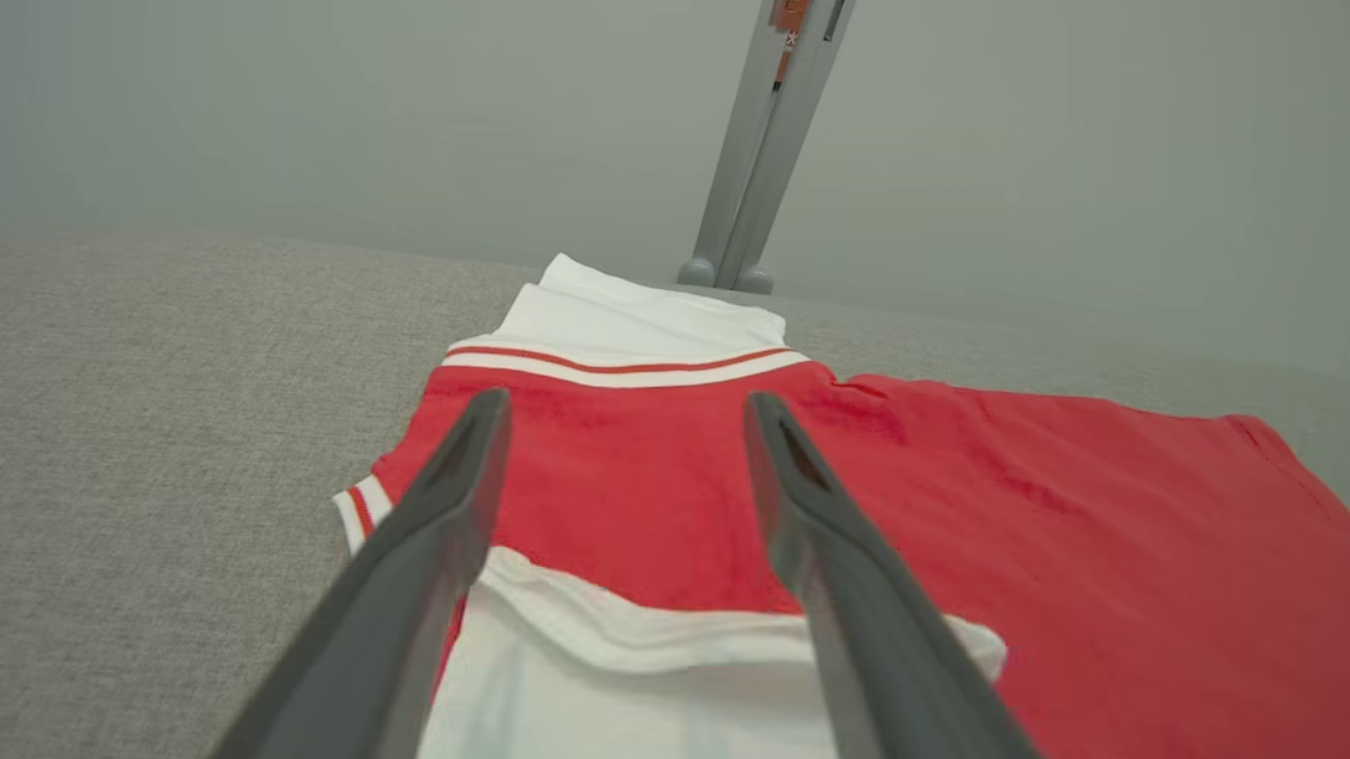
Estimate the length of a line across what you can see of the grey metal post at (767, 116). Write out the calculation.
True size ≈ 7.6 cm
Endpoints: (733, 106), (808, 128)
Size in pixels = √((808 − 733)² + (128 − 106)²) = 78 px
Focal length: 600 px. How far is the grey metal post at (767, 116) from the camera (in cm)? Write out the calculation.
Distance from the camera = focal length × true size ÷ size in pixels = 600 × 7.6 ÷ 78 = 58.5 cm
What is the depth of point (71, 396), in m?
0.205
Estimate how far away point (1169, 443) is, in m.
0.276
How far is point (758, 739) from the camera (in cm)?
15.2
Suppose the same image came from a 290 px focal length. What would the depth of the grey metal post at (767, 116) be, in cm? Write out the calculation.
Distance from the camera = focal length × true size ÷ size in pixels = 290 × 7.6 ÷ 78 = 28.3 cm
